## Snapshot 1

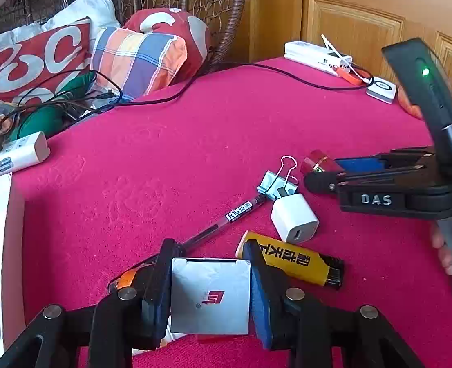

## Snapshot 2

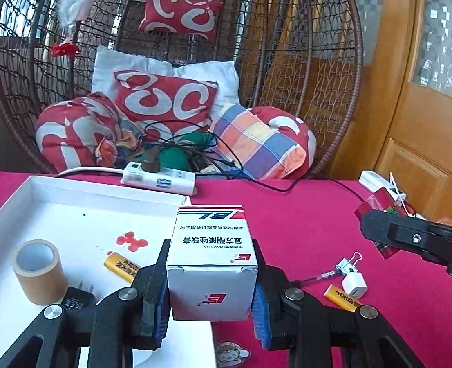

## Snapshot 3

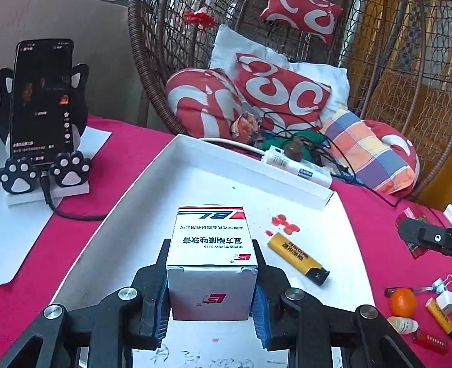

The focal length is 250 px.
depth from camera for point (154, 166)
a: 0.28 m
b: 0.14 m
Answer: a: 0.28 m
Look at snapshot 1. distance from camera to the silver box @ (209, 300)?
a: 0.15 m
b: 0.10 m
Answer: b: 0.10 m
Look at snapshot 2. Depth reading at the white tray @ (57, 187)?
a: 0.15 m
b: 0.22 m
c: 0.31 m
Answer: c: 0.31 m
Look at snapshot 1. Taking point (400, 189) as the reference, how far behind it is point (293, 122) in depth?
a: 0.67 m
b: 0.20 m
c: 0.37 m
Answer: b: 0.20 m
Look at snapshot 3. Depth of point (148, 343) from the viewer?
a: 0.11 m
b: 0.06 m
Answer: b: 0.06 m
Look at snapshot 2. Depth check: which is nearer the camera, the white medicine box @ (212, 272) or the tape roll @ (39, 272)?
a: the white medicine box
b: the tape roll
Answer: a: the white medicine box
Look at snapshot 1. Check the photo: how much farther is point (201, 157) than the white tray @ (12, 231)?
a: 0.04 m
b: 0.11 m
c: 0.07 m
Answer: b: 0.11 m
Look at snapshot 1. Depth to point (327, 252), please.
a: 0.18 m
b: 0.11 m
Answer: a: 0.18 m
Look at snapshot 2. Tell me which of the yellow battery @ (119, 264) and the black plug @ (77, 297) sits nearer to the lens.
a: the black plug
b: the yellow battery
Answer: a: the black plug
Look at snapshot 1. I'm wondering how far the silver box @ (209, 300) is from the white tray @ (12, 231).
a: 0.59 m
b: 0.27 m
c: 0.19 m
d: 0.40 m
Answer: c: 0.19 m
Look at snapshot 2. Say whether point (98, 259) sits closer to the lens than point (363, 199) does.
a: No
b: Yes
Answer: b: Yes
